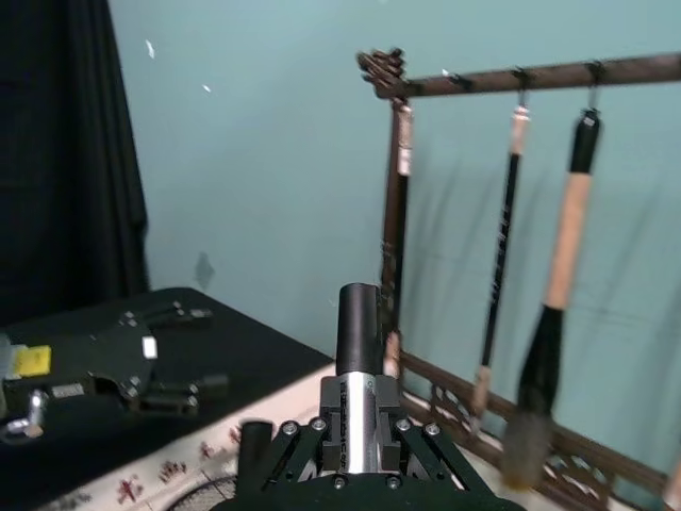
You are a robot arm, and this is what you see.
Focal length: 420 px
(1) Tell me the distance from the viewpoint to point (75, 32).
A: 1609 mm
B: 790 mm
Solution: B: 790 mm
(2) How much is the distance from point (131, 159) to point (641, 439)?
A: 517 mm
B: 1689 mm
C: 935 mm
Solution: C: 935 mm
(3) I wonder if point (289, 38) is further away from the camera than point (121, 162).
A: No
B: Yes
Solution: A: No
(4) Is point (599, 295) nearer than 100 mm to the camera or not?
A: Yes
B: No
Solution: B: No
